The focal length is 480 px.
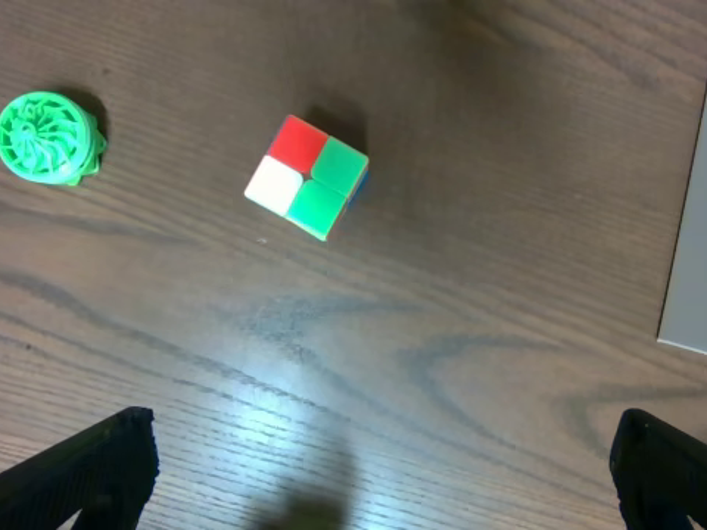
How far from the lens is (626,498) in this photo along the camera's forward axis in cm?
8.7

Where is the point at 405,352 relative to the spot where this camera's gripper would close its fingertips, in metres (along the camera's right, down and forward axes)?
(0.030, 0.023, 0.212)

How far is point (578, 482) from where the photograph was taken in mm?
311

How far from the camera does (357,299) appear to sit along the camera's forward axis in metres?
0.306

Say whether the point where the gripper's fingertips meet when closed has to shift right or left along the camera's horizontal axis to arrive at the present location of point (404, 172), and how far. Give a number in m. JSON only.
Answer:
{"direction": "right", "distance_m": 0.029}

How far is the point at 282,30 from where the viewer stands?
0.988 feet

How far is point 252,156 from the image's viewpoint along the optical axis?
0.302m

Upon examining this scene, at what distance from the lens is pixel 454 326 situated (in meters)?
0.307

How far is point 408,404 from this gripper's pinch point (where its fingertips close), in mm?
223

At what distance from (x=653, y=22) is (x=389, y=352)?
0.918ft

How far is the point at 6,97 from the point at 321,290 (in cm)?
22.4

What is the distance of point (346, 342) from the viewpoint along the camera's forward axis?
0.306 metres

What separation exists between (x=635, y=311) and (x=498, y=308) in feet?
0.309

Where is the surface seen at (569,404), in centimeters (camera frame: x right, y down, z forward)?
(14.4, 9.3, 31.0)

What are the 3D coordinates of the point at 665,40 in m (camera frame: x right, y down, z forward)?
(0.208, -0.150, 0.305)

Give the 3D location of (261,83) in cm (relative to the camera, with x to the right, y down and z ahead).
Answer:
(-5.7, -11.4, 30.2)

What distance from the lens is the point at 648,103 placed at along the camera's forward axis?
0.306m

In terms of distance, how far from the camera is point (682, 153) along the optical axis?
1.008 ft

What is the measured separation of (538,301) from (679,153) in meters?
0.138

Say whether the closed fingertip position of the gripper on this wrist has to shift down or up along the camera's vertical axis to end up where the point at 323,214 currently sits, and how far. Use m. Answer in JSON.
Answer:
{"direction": "up", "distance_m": 0.061}

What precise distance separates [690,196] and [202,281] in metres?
0.322

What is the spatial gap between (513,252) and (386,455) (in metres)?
0.156
